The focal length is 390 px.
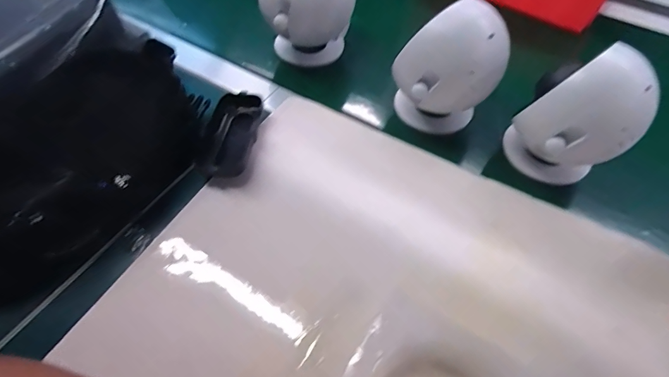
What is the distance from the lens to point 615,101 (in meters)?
0.32

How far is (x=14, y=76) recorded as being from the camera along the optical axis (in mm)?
354

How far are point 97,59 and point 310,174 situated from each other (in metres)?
0.26

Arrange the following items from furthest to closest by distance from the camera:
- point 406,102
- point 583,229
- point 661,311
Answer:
point 406,102 → point 583,229 → point 661,311

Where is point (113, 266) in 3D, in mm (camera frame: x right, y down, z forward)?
(-199, 70, 350)

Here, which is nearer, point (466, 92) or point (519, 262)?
point (519, 262)

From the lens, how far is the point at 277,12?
441mm

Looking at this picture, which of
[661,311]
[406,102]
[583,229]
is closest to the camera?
[661,311]

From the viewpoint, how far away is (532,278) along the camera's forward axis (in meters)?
0.34

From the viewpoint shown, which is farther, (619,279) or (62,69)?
(62,69)

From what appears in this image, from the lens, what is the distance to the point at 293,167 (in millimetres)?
413

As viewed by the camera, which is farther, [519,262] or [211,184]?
[211,184]

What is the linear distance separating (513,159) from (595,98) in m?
0.12

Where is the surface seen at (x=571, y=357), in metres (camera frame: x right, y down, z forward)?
(0.176, 0.125, 0.288)

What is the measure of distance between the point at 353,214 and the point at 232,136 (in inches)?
6.29

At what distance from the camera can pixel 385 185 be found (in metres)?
0.41

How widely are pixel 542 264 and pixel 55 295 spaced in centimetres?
42.7

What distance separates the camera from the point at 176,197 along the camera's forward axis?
390mm

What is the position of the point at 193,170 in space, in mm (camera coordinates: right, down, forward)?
(-147, -19, 407)

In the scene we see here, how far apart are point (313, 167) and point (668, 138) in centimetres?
52.0

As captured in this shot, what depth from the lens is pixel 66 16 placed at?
0.39 meters

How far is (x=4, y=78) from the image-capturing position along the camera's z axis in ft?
1.15

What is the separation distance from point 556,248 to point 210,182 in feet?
1.12
